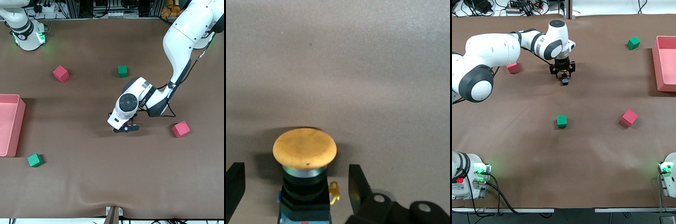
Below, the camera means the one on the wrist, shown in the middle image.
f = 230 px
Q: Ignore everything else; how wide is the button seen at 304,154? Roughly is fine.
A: 4 cm, roughly.
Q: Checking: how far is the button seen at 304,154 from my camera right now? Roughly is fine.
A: The depth is 13 cm.
